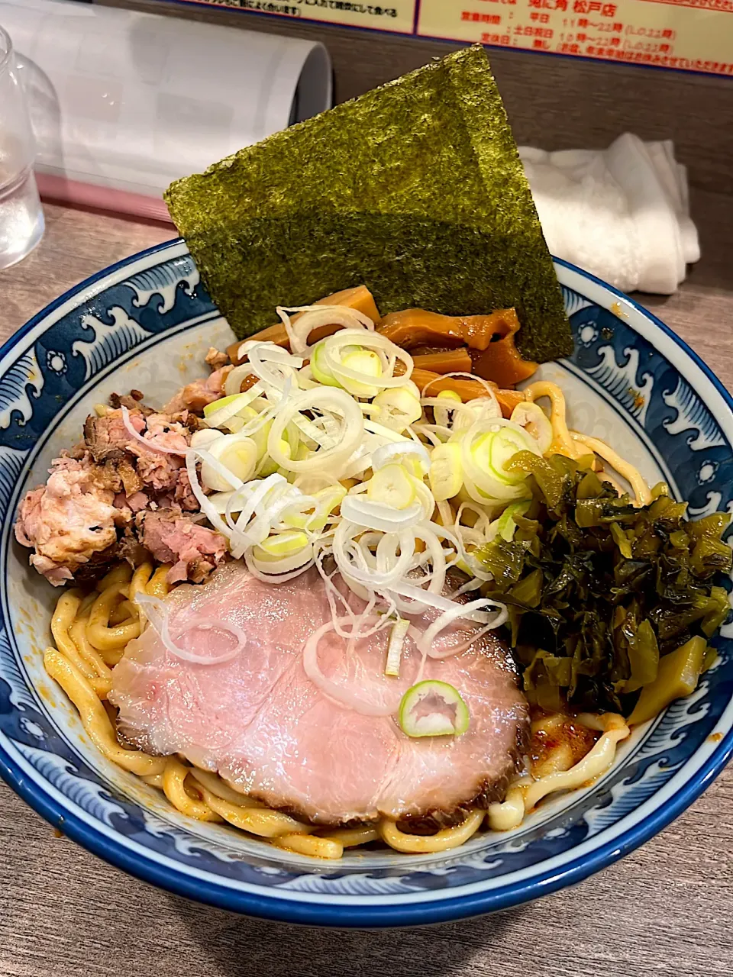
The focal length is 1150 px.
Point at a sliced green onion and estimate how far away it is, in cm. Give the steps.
Pixel: (433, 710)
Edge pixels: (400, 708), (468, 712)
Apparent span = √((468 - 400)² + (712 - 708)²) = 68 px
Actual span ≈ 1.6 cm
Distance = focal length × actual span / apparent span = 1150 × 1.6 / 68 = 27.1 cm
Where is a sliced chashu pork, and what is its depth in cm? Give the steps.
Pixel: (306, 721)
Edge pixels: (121, 662), (517, 756)
Apparent span = √((517 - 121)² + (756 - 662)²) = 407 px
Actual span ≈ 9.7 cm
Distance = focal length × actual span / apparent span = 1150 × 9.7 / 407 = 27.4 cm
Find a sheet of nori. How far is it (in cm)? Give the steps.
Pixel: (382, 210)
Edge pixels: (171, 213), (534, 210)
Apparent span = √((534 - 171)² + (213 - 210)²) = 363 px
Actual span ≈ 10.3 cm
Distance = focal length × actual span / apparent span = 1150 × 10.3 / 363 = 32.6 cm
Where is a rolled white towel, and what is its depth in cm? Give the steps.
Pixel: (617, 211)
Edge pixels: (519, 149), (697, 260)
Apparent span = √((697 - 519)² + (260 - 149)²) = 210 px
Actual span ≈ 7.2 cm
Distance = focal length × actual span / apparent span = 1150 × 7.2 / 210 = 39.4 cm
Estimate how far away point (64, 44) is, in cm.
40.8
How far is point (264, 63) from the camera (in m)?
0.402
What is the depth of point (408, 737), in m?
0.271
